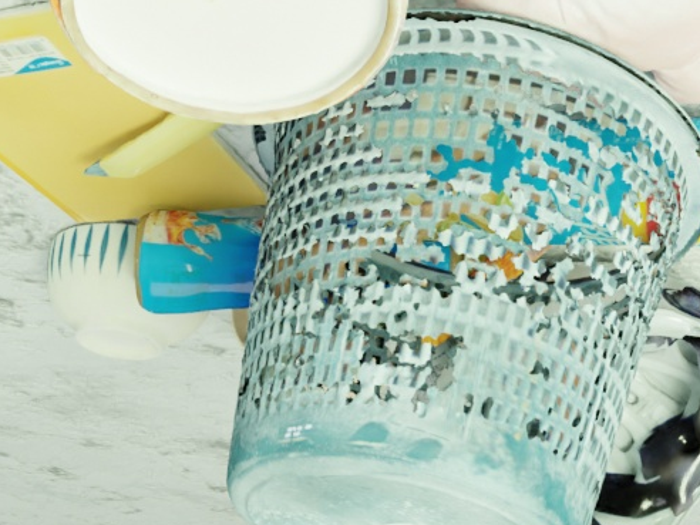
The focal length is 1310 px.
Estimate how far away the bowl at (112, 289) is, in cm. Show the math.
Edge pixels: (65, 227), (160, 355)
Actual size ≈ 11.0 cm
Size in pixels = √((160 − 65)² + (355 − 227)²) = 159 px
Depth = focal length × actual size / size in pixels = 1310 × 11.0 / 159 = 90.6 cm
